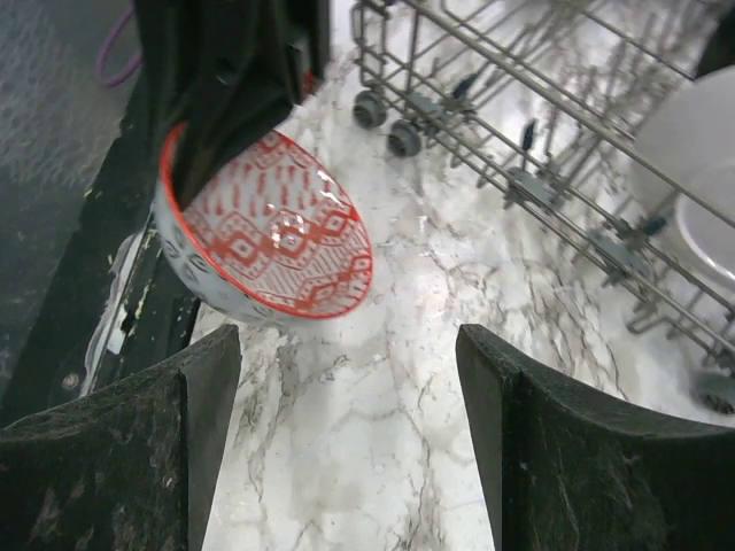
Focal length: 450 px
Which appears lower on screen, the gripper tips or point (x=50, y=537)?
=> point (x=50, y=537)
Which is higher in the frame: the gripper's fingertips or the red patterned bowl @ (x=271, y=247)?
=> the red patterned bowl @ (x=271, y=247)
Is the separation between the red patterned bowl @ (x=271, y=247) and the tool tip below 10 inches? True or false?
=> true
